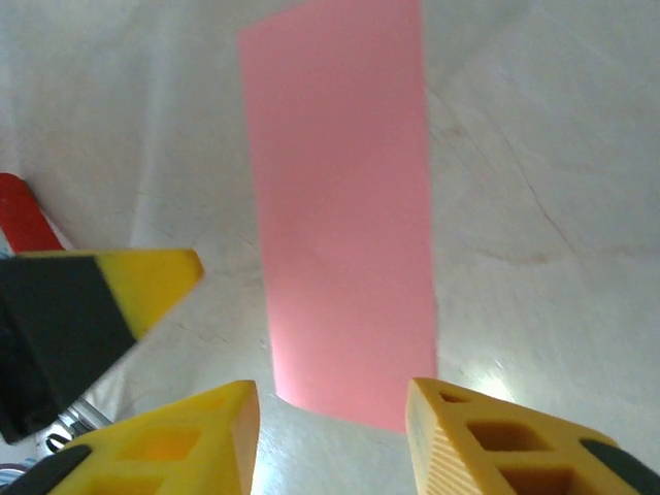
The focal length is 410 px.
How far forward must the end effector still travel before its fingertips draw level with the pink paper sheet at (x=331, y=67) in centimeters? Return JSON. Answer: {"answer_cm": 12.6}
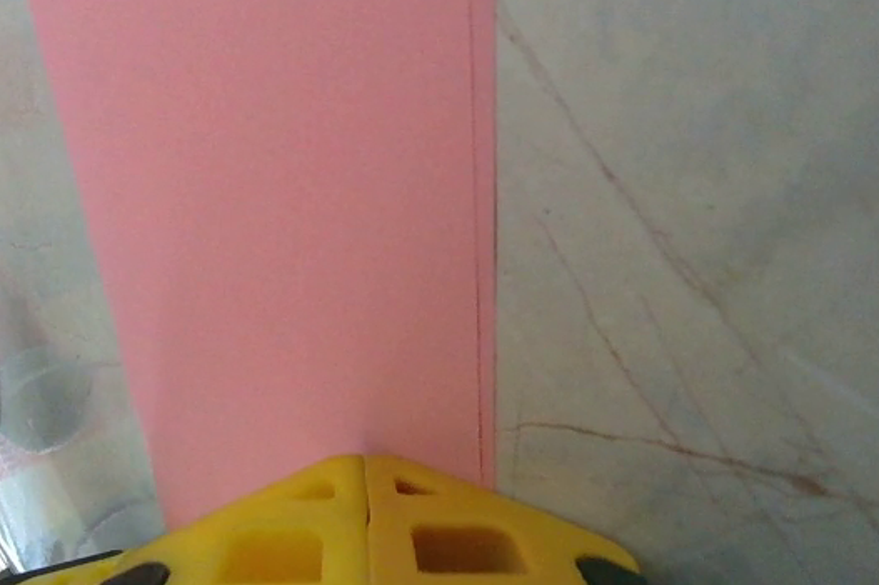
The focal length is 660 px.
How far forward must the end effector still travel before its fingertips draw level with the pink paper sheet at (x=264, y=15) in centimeters? Return JSON. Answer: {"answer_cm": 0.9}
